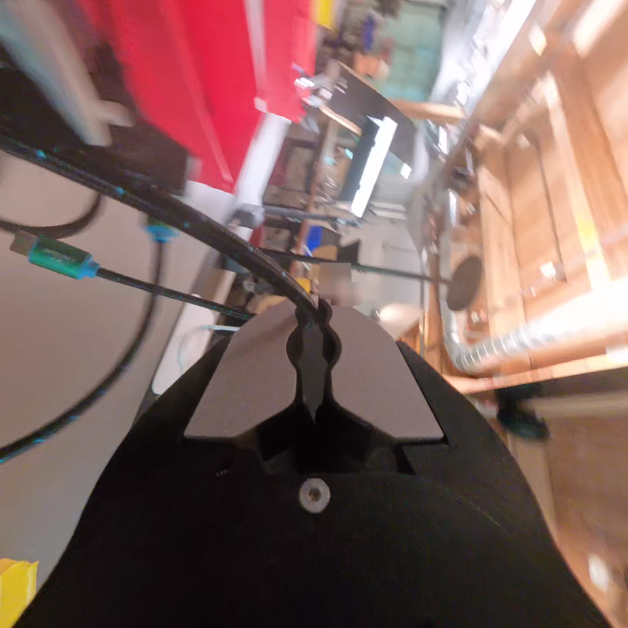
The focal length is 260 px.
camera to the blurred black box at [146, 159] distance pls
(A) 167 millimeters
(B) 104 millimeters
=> A
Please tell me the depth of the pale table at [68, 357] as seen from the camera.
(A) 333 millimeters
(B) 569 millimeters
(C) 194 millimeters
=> A
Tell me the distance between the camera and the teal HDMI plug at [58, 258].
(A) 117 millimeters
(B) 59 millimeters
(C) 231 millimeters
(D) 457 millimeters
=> A
